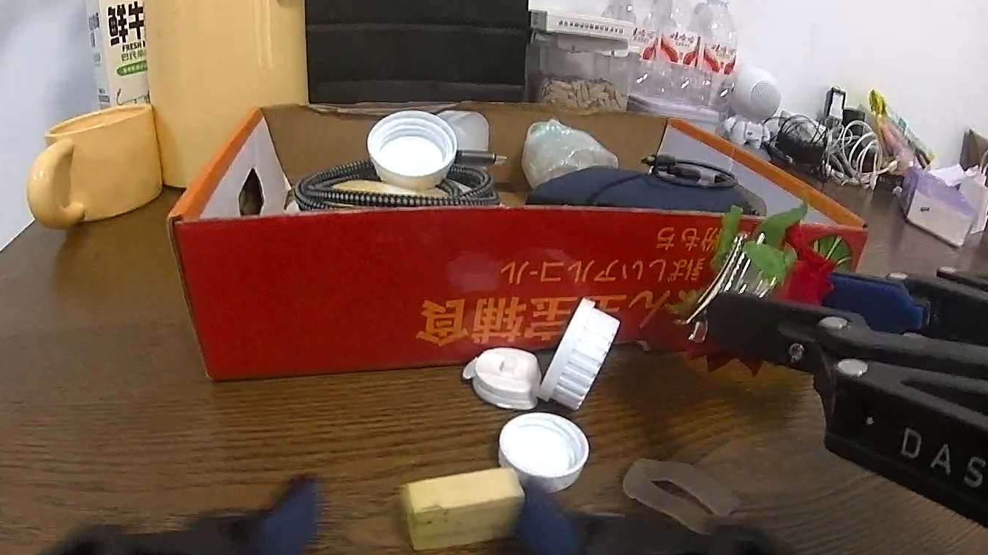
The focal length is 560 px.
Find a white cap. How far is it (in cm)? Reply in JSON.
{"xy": [586, 342], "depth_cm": 18.2}
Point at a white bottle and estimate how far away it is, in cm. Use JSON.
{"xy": [631, 2], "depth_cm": 55.2}
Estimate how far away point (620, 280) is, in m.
0.209
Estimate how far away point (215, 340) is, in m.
0.204
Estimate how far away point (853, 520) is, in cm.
15.4
